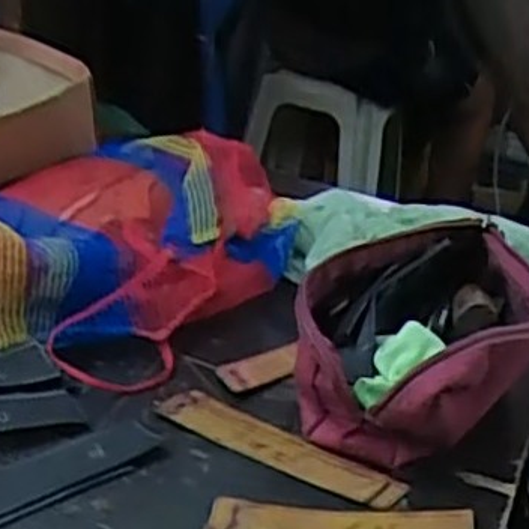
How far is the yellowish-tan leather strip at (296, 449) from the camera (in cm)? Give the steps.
Edge pixels: (166, 399), (398, 502)
Actual span ≈ 13.1 cm
Span in pixels = √((398 - 166)² + (502 - 399)²) = 254 px
Focal length ≈ 930 px
Depth = focal length · actual span / span in pixels = 930 · 13.1 / 254 = 48.0 cm
